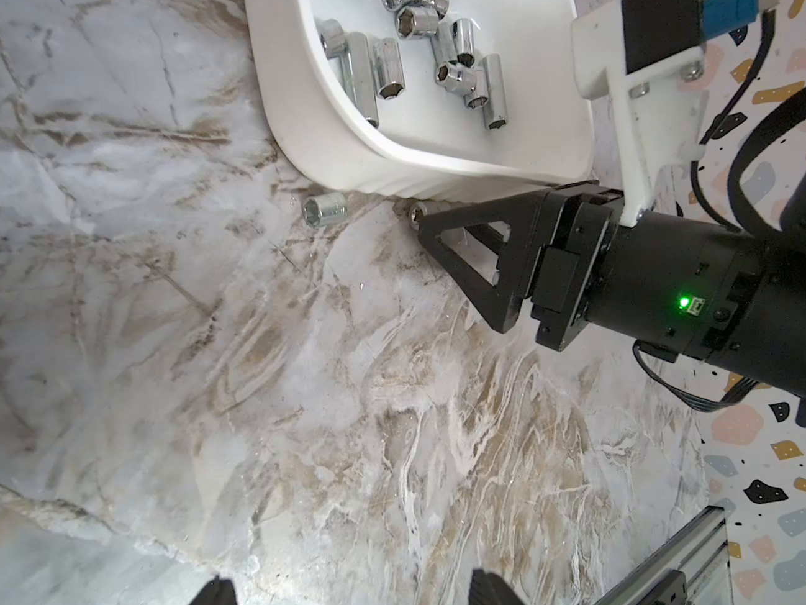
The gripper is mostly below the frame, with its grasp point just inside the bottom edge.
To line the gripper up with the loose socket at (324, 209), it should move 1.6 centimetres to the left and 5.5 centimetres up.
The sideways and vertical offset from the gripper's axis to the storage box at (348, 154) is 0.4 centimetres to the left and 8.0 centimetres up.
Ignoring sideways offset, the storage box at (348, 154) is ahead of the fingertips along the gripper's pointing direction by 14.7 centimetres.
